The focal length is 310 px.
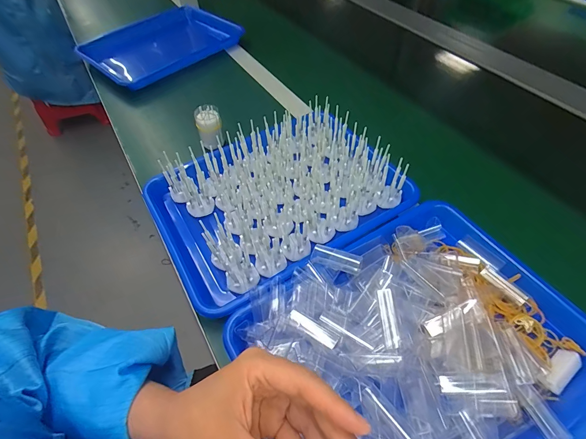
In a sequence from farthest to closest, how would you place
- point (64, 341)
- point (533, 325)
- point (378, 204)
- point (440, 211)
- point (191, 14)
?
point (191, 14)
point (378, 204)
point (440, 211)
point (533, 325)
point (64, 341)

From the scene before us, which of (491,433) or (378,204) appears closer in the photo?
(491,433)

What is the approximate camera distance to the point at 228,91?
2.465ft

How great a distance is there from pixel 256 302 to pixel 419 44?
1521 millimetres

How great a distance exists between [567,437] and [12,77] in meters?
2.75

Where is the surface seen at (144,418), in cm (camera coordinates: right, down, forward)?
(-10.2, 13.8, 21.2)

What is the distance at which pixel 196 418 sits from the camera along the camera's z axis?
190mm

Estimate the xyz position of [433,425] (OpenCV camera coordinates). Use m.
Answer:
(0.122, 0.179, 0.268)

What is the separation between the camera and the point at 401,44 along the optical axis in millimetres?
1492

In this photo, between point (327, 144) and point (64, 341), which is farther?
point (327, 144)

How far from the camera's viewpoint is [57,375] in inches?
9.86

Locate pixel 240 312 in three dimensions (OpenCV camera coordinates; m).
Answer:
(-0.058, 0.102, 0.339)

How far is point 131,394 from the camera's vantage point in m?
0.23

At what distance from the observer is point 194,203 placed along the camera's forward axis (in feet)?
1.47

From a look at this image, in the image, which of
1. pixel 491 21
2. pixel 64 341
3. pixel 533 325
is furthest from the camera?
pixel 491 21

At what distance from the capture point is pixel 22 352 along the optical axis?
0.785ft

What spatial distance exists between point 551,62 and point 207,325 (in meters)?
1.73

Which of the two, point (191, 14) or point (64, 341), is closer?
point (64, 341)

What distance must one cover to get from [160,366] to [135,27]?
34.98 inches

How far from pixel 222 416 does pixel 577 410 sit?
12.39 inches

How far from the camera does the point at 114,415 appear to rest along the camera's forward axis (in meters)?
0.22

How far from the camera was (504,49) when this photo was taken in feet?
4.57

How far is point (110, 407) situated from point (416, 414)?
0.25 m
